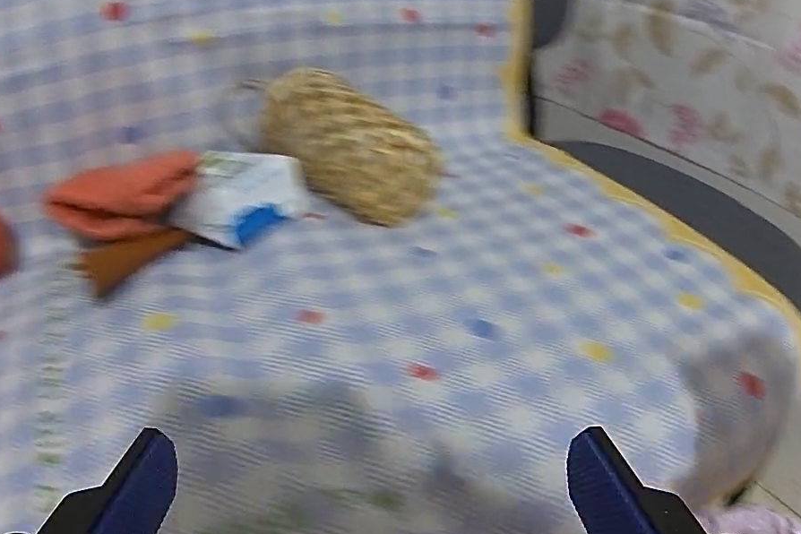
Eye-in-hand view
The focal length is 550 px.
1. Hey, quick one: is the woven rattan ball or the orange cloth seen at (102, 202) the smaller object in real life?
orange cloth
2. Horizontal direction for moving the woven rattan ball to the orange cloth seen at (102, 202)? (left/right)
left
3. The blue checked cloth seen at (371, 404) is the destination. Which way should the orange cloth seen at (102, 202) be pushed: left or right?
right
